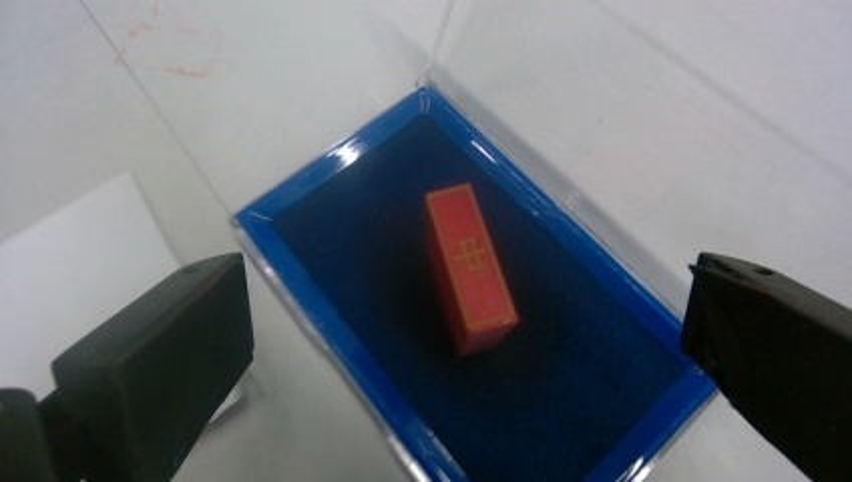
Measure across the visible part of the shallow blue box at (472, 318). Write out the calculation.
Real size ≈ 8.2 cm
Edge pixels: (365, 399), (587, 233)
Apparent size = √((587 − 365)² + (399 − 233)²) = 277 px
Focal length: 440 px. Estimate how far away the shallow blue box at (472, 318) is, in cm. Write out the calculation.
Depth = focal length × real size ÷ apparent size = 440 × 8.2 ÷ 277 = 13.0 cm
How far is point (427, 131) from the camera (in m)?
0.15
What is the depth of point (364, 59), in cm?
18.6
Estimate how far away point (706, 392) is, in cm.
12.0
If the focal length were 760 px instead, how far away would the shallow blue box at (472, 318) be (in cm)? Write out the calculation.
Depth = focal length × real size ÷ apparent size = 760 × 8.2 ÷ 277 = 22.5 cm
